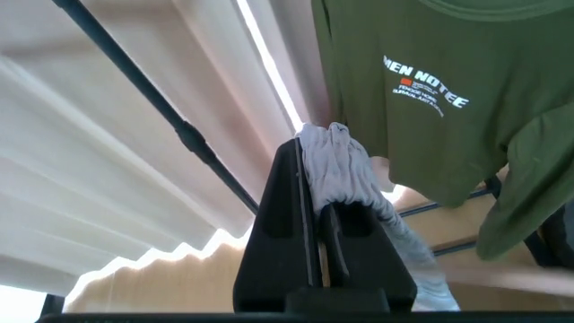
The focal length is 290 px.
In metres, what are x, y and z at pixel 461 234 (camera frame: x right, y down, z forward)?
(0.632, 0.257, 1.028)

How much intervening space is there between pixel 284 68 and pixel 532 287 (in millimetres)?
1021

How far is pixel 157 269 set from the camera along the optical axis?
4.460 feet

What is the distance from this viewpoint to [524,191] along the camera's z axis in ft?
1.420

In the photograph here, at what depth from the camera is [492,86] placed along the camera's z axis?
36.4 cm

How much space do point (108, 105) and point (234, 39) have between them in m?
0.303

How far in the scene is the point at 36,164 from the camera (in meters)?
0.687

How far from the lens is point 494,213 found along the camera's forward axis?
1.789 ft

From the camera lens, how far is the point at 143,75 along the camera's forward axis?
1.274ft

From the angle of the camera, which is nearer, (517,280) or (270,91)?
(270,91)

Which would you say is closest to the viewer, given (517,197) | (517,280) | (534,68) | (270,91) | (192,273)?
(534,68)

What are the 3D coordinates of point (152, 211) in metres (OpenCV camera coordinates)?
(-0.435, 0.161, 0.954)

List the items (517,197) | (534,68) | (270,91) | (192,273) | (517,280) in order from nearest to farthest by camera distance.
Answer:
1. (534,68)
2. (517,197)
3. (270,91)
4. (517,280)
5. (192,273)

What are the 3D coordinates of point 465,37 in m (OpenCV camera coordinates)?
(0.216, -0.149, 0.343)

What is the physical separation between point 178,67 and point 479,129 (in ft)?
1.726

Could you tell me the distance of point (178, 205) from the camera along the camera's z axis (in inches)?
37.18

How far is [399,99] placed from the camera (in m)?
0.515

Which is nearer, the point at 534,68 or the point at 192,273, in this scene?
the point at 534,68

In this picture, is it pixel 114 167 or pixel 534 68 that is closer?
pixel 534 68

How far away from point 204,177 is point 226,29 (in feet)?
1.616

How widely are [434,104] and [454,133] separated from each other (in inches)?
2.26

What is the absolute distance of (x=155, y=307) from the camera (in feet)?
4.173

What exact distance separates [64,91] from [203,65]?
262 millimetres
